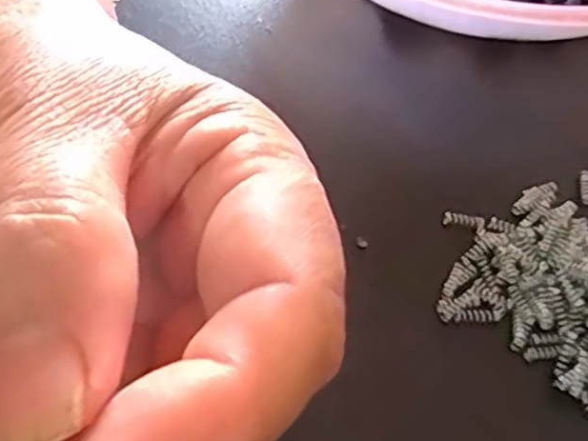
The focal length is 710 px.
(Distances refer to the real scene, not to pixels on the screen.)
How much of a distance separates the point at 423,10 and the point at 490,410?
4.99 inches

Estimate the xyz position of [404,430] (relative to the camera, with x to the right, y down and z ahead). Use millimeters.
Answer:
(26, 50, 182)

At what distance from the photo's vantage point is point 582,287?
19.5cm

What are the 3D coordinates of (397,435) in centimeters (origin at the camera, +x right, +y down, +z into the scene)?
(2.4, 5.1, 18.2)

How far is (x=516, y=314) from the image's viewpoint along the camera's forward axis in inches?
7.68

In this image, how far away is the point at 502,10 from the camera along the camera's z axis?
0.712 ft

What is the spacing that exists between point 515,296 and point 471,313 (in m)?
0.01

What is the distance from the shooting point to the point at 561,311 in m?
0.19

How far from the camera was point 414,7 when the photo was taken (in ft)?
0.78

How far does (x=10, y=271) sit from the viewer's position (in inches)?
3.70

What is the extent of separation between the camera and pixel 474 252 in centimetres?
20.5

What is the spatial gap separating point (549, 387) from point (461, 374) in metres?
0.02

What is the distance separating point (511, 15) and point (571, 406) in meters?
0.11

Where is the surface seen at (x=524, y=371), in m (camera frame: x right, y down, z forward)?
(0.057, 0.037, 0.191)

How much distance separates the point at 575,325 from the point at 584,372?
0.01m

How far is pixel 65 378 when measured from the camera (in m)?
0.09

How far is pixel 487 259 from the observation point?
20.4 centimetres
